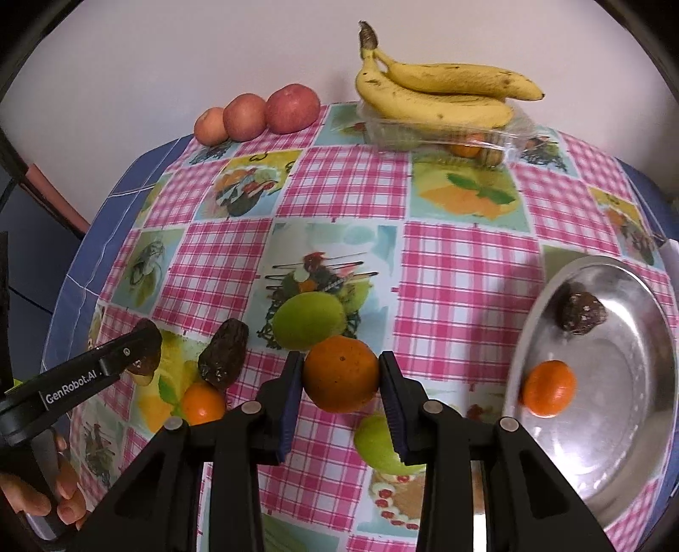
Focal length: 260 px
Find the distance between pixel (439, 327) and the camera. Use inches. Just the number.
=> 7.0
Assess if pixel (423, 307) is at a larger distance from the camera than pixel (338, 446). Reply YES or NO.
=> YES
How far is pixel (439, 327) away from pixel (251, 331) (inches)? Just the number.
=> 5.9
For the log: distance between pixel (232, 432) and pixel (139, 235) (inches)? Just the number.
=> 15.4
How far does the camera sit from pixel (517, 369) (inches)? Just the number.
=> 4.9
